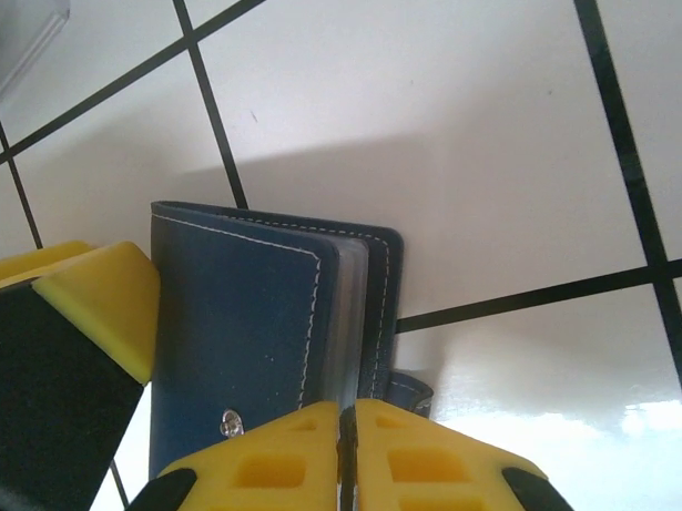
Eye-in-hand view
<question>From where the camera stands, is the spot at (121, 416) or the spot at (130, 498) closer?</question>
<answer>the spot at (121, 416)</answer>
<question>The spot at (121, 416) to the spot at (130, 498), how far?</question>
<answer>10.3 cm</answer>
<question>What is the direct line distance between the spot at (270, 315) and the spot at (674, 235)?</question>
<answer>9.1 cm</answer>
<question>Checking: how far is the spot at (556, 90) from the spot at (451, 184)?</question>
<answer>3.1 cm</answer>
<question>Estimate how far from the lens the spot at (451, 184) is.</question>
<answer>11.1 cm</answer>
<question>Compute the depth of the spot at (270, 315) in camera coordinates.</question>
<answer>10.2 cm</answer>
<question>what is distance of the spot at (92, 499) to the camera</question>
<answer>9.7 cm</answer>
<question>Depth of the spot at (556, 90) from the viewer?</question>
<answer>10.0 cm</answer>
